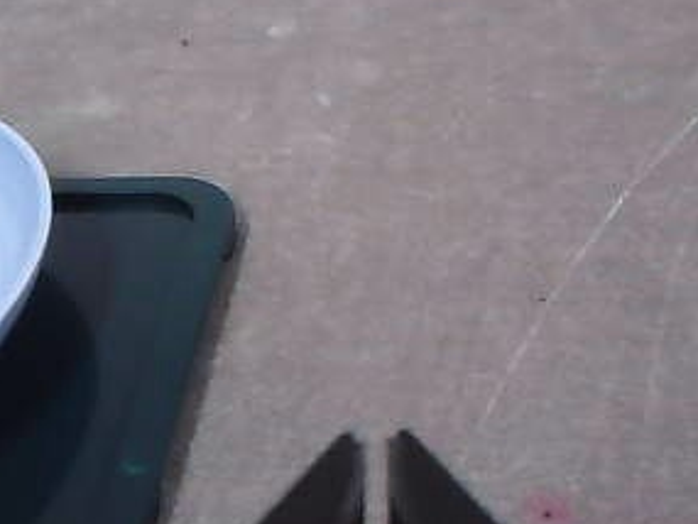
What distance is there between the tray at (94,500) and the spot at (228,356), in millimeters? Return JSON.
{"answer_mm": 58}
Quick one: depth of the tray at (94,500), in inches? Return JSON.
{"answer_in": 10.3}
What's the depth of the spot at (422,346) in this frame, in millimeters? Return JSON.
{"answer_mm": 302}
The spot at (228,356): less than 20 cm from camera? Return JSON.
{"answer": false}
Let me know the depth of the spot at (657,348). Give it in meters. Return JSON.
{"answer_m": 0.297}
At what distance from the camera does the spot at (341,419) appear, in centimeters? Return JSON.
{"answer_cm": 28.3}
